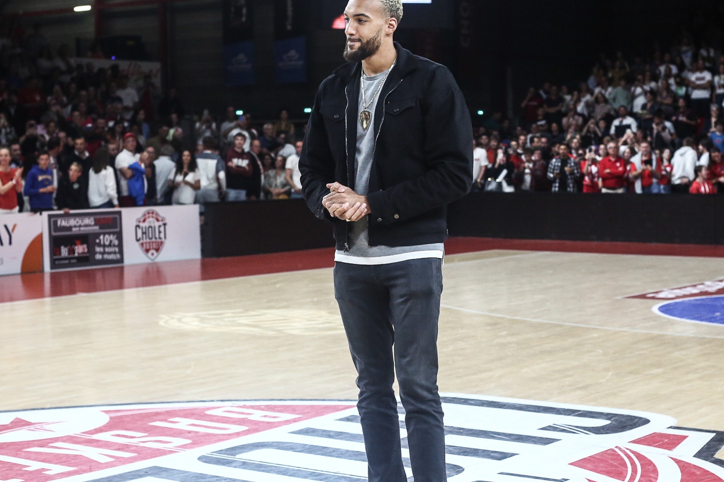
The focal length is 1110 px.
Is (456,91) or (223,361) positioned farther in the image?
(223,361)

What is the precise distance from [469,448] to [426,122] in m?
2.37

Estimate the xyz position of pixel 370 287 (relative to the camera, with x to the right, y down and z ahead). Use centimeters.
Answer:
(3, 16, 394)

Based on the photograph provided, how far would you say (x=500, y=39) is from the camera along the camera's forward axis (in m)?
26.7

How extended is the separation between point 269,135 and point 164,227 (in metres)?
4.21

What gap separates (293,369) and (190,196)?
10847 mm

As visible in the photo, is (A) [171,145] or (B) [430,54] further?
(B) [430,54]

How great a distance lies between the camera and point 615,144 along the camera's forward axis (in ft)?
68.1

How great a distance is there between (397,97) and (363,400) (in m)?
1.11

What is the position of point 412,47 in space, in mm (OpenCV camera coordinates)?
(1155, -4416, 25182)

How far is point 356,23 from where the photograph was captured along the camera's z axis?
3.89 metres

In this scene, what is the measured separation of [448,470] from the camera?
207 inches

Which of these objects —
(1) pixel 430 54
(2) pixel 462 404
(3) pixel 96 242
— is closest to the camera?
(2) pixel 462 404

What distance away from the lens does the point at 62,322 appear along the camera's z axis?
11.2 m

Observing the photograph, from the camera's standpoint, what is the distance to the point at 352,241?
155 inches

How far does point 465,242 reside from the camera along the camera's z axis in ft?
69.8

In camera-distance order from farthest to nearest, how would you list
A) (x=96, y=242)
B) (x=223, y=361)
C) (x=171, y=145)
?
1. (x=171, y=145)
2. (x=96, y=242)
3. (x=223, y=361)

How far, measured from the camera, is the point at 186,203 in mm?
18617

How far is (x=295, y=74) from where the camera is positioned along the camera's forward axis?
25998 millimetres

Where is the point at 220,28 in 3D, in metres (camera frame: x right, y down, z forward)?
(-3.63, -5.46, 28.57)

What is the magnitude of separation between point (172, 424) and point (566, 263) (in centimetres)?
1092

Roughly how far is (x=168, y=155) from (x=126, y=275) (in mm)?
4030

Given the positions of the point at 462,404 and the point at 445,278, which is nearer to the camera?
the point at 462,404
